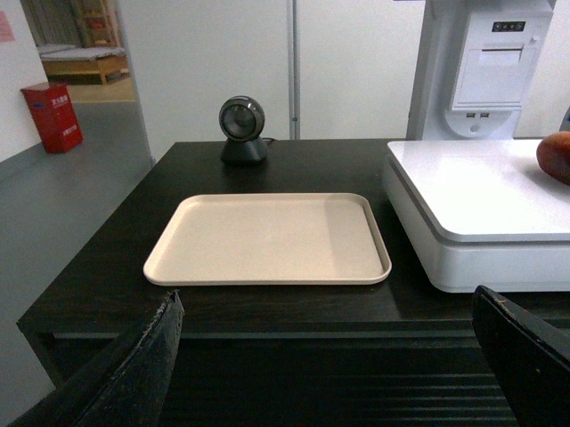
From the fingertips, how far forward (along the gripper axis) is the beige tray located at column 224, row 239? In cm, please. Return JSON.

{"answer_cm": 35.0}

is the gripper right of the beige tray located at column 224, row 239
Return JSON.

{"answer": true}

